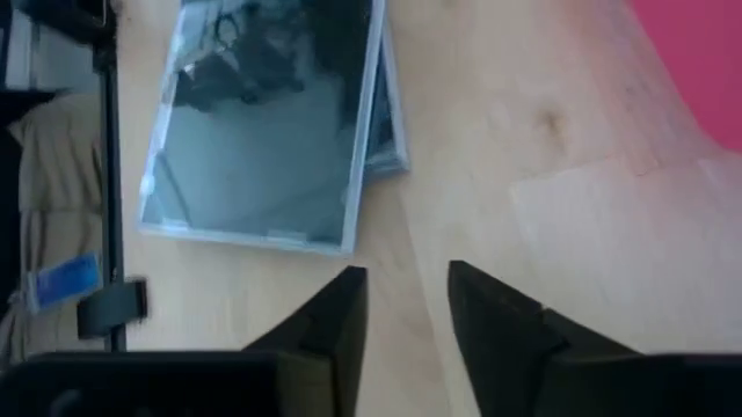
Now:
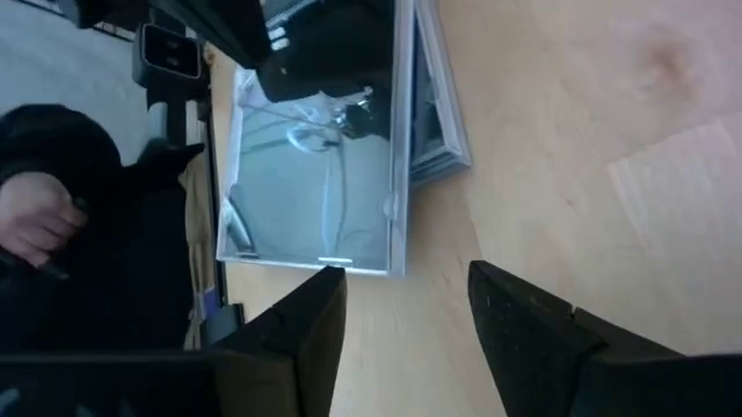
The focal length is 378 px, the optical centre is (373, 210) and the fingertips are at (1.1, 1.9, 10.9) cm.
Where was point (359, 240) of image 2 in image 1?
[309, 222]
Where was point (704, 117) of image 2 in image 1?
[571, 165]
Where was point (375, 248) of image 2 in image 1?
[330, 231]
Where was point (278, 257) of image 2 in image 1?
[217, 232]
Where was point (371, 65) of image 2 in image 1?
[337, 70]
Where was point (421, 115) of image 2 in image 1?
[376, 122]
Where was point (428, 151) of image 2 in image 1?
[378, 153]
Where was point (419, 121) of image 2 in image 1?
[374, 126]
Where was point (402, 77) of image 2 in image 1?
[367, 87]
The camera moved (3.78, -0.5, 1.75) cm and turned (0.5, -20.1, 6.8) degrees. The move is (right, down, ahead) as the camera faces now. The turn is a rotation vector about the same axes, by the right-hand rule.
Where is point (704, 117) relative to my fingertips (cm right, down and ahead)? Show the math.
Same point in image 1: (571, 165)
Lens distortion: small
With the camera's turn undone = (571, 165) rotated by (-0.5, 20.1, -6.8) degrees = (778, 115)
Parallax in x = 778 − 704 = 74 px
Pixels from centre = 778 − 373 = 405 px
Depth = (focal length × move right − pixels from centre × move ahead) / parallax = (378 × 3.78 − 405 × 1.75) / 74 = (1428.84 − 708.75) / 74 = 720.09 / 74 = 9.7 cm
Right of the camera = (x − centre x) × depth / focal length = (704 − 373) × 9.7 / 378 = 8.5 cm
Down from the camera = (y − centre y) × depth / focal length = (117 − 210) × 9.7 / 378 = -2.4 cm
Offset = (right, down, depth) − fingertips = (8.5, -2.4, 9.7) − (1.1, 1.9, 10.9) = (7.4, -4.3, -1.2) cm
Between the fingers? no
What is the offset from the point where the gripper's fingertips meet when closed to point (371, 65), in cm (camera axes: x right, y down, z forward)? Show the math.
Same point in image 1: (337, 70)
Lens distortion: small
With the camera's turn undone = (337, 70) rotated by (-0.5, 20.1, -6.8) degrees = (455, 68)
Parallax in x = 455 − 371 = 84 px
Pixels from centre = 455 − 373 = 82 px
Depth = (focal length × move right − pixels from centre × move ahead) / parallax = (378 × 3.78 − 82 × 1.75) / 84 = (1428.84 − 143.5) / 84 = 1285.34 / 84 = 15.3 cm
Right of the camera = (x − centre x) × depth / focal length = (371 − 373) × 15.3 / 378 = -0.1 cm
Down from the camera = (y − centre y) × depth / focal length = (65 − 210) × 15.3 / 378 = -5.9 cm
Offset = (right, down, depth) − fingertips = (-0.1, -5.9, 15.3) − (1.1, 1.9, 10.9) = (-1.2, -7.8, 4.4) cm
Between the fingers? no
